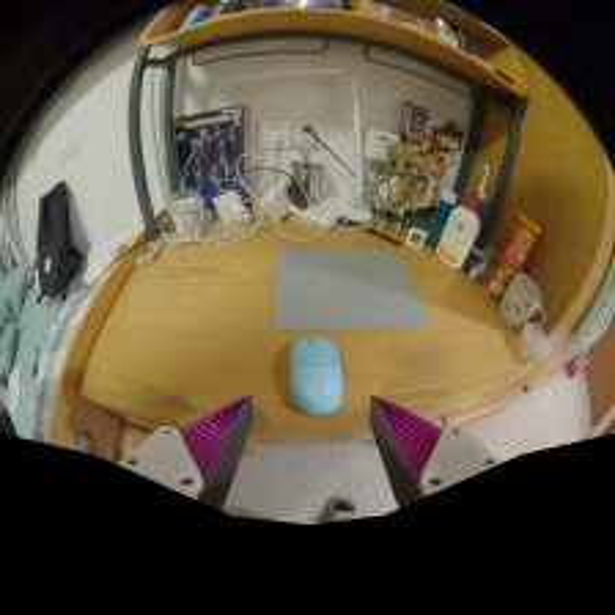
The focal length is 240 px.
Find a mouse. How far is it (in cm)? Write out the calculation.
Position in the image: (317, 380)
Endpoints: (292, 376), (341, 376)
Apparent size = 341 − 292 = 49 px
True size ≈ 5.8 cm
Depth = focal length × true size / apparent size = 240 × 5.8 / 49 = 28.4 cm
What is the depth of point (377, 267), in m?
0.470
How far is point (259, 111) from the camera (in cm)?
46.4
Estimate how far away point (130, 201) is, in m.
0.608
